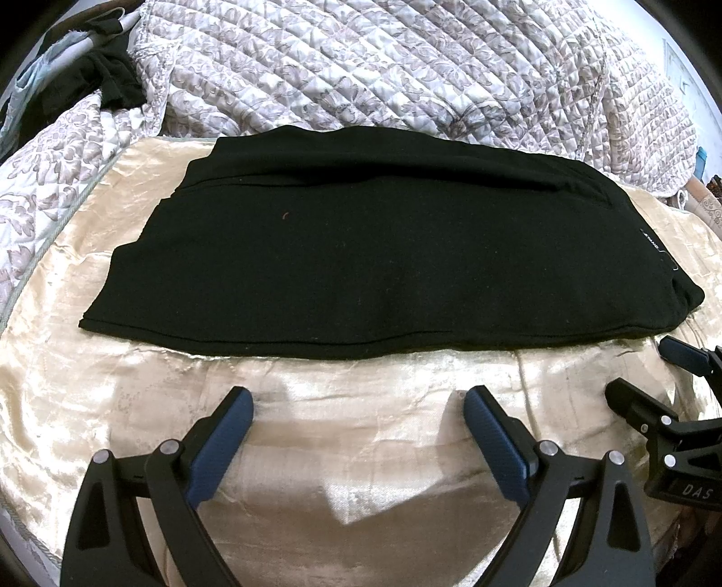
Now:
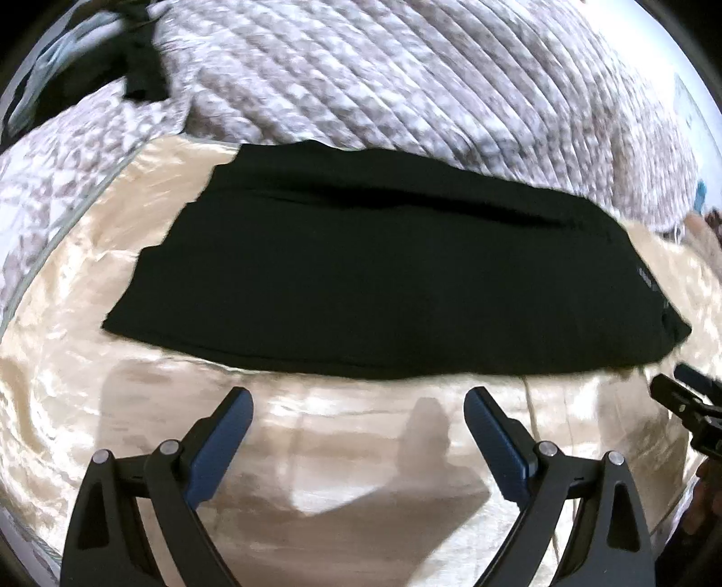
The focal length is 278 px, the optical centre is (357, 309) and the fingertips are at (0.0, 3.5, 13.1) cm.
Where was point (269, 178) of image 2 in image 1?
[246, 165]
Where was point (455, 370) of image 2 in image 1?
[442, 346]
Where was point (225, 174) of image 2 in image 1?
[201, 168]
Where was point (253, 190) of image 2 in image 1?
[230, 179]
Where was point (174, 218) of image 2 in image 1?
[149, 215]
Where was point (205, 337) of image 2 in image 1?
[171, 326]
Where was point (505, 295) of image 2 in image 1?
[495, 261]
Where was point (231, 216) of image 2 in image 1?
[204, 207]
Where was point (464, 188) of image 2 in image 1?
[450, 156]
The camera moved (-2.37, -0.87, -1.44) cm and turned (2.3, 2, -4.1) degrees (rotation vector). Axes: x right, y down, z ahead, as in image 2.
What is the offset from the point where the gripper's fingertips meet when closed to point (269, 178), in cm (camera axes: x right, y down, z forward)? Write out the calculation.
In image 1: (246, 165)
Lens distortion: too large to triangulate
Estimated depth ≈ 24.6 cm
Right of the camera ≈ -8.8 cm
Down from the camera ≈ -13.2 cm
Offset = (right, down, depth) - fingertips = (-8.8, -13.2, 24.6) - (0.0, 3.5, 13.1) = (-8.8, -16.7, 11.5) cm
Would closing now pinch that exact spot? no
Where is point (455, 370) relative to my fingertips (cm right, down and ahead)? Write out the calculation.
In image 1: (442, 346)
Lens distortion: too large to triangulate
Estimated depth ≈ 13.7 cm
Right of the camera ≈ 5.1 cm
Down from the camera ≈ 3.2 cm
Offset = (right, down, depth) - fingertips = (5.1, 3.2, 13.7) - (0.0, 3.5, 13.1) = (5.1, -0.3, 0.6) cm
Would closing now pinch that exact spot? no
